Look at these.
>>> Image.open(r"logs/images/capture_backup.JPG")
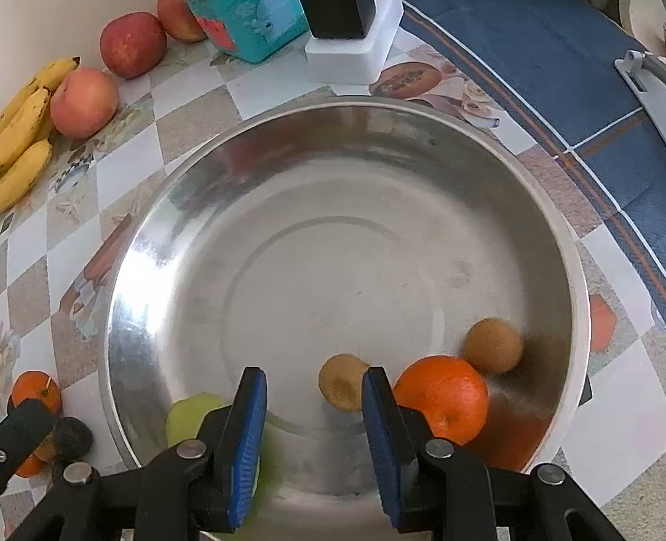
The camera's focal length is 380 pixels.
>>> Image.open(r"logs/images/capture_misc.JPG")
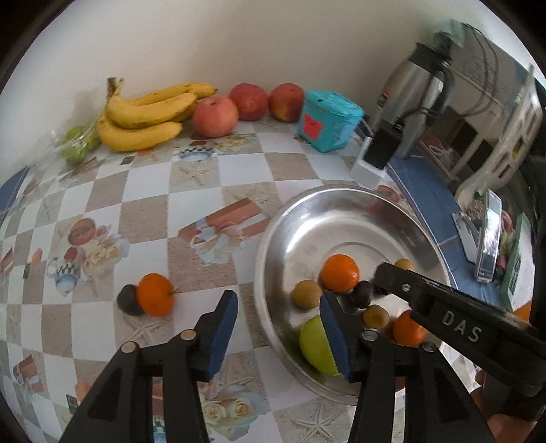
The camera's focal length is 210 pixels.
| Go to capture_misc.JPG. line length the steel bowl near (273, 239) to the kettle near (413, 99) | 397 mm |
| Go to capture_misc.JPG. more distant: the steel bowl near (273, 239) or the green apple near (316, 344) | the steel bowl |
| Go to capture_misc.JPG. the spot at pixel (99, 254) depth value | 172 mm |
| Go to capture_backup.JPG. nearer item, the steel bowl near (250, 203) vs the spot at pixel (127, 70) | the steel bowl near (250, 203) |
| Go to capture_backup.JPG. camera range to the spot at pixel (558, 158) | 187 mm |
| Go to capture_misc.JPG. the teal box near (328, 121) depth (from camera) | 266 mm |
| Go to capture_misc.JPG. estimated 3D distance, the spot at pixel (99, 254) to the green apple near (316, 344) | 238 mm |
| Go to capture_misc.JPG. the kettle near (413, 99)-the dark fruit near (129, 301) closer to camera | the dark fruit |
